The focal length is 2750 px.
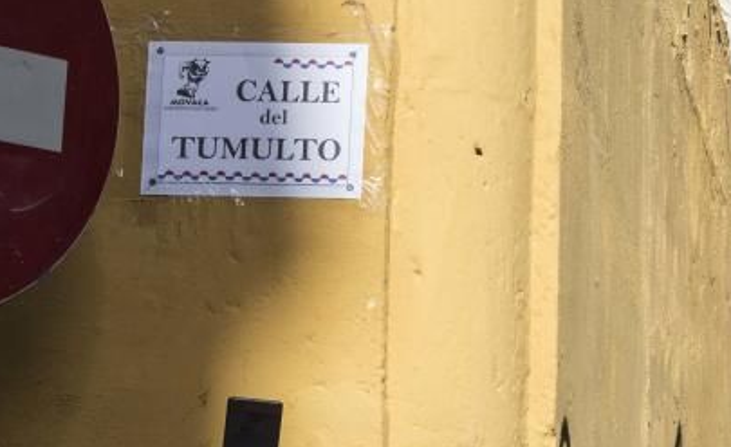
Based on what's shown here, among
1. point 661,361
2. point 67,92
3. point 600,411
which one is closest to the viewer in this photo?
point 67,92

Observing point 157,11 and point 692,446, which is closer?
point 157,11

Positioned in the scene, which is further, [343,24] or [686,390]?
[686,390]

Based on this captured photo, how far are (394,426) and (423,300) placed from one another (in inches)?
8.0

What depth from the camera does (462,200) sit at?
432 centimetres

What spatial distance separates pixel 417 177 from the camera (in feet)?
14.3

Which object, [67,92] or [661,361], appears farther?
[661,361]

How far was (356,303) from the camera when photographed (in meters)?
4.33

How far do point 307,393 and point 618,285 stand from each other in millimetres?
996

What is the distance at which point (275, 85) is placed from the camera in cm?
442

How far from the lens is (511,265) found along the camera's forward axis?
4.31 meters

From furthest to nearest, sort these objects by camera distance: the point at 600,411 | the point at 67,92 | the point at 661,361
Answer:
1. the point at 661,361
2. the point at 600,411
3. the point at 67,92

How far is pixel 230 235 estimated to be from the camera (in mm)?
4385

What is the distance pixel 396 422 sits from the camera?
428 cm

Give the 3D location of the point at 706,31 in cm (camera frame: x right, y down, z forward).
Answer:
(89, -50, 717)

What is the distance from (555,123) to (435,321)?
381 mm

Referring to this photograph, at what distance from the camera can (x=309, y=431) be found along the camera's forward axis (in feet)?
14.1

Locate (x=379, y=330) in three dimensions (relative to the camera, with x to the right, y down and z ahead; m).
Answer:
(0.02, 0.17, 4.32)

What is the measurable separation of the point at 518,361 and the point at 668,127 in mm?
1857

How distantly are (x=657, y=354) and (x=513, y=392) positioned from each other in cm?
159

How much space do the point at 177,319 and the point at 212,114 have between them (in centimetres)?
33

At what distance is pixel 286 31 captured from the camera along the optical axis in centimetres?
445

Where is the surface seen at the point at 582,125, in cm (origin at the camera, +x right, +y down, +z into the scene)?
(36, -16, 461)
